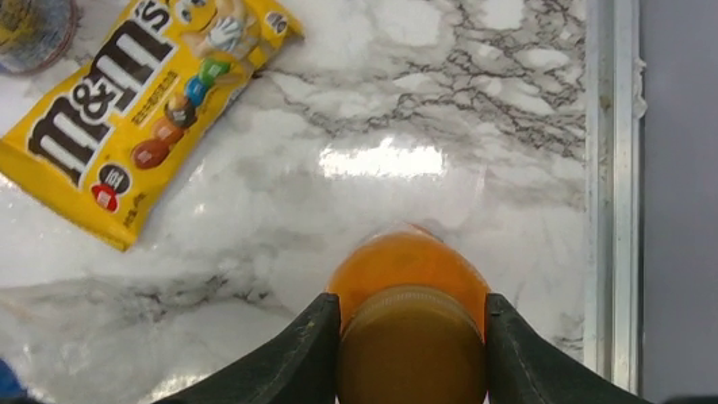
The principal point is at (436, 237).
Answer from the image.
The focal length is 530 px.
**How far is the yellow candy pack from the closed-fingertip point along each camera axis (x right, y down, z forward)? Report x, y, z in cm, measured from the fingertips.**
[-12.8, -5.4, 5.9]

